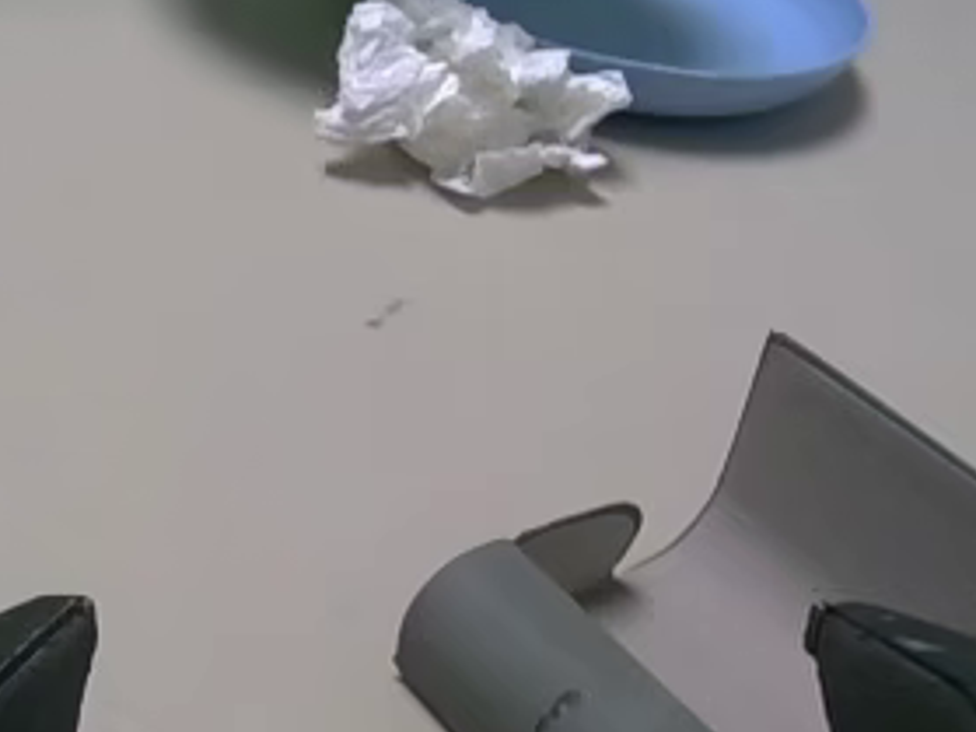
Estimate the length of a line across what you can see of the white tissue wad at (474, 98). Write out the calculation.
Real size ≈ 5.1 cm
Endpoints: (438, 182), (506, 24)
Size in the image = √((506 - 438)² + (182 - 24)²) = 172 px
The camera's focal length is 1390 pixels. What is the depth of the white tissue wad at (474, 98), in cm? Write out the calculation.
Depth = focal length · real size / size in the image = 1390 · 5.1 / 172 = 41.2 cm
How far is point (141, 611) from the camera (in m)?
0.256
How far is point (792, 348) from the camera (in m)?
0.264
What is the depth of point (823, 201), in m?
0.433
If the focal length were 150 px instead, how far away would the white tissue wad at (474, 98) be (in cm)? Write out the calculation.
Depth = focal length · real size / size in the image = 150 · 5.1 / 172 = 4.4 cm
